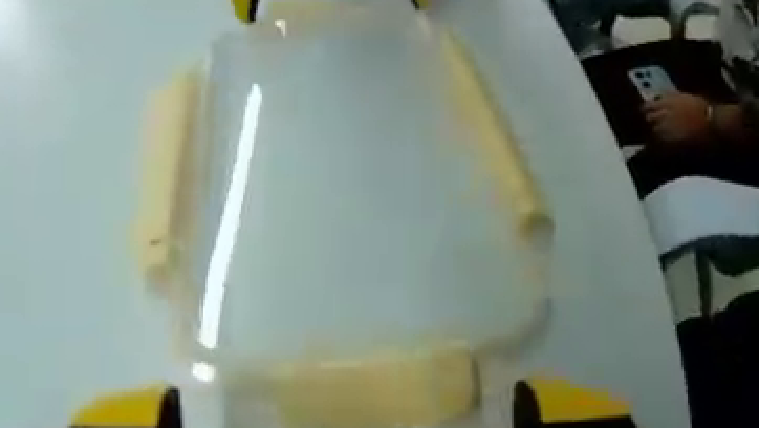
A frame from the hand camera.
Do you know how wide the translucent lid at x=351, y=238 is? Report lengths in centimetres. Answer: I'd put it at 14.2 cm.
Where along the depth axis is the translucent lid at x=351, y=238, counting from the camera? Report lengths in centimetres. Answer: Roughly 17.6 cm.
